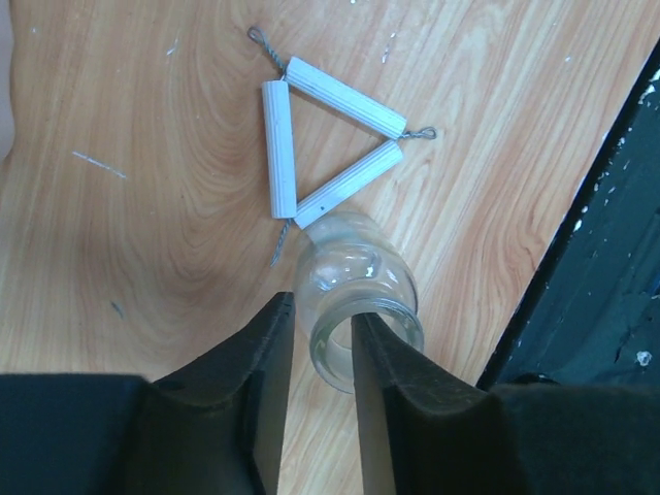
[INFO] the surface at [350, 455] depth (from camera) (centimetres): 24.3
[INFO] the surface at [477, 36] depth (from camera) (centimetres): 19.3
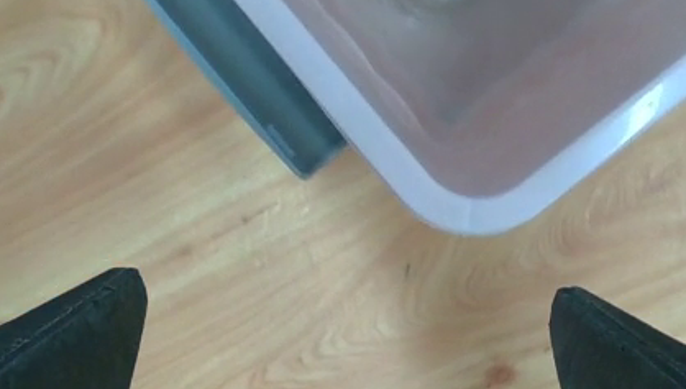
[INFO] the surface at [286, 358] depth (from camera) (centimetres): 38.4
[INFO] the surface at [386, 314] depth (from camera) (centimetres): 37.7
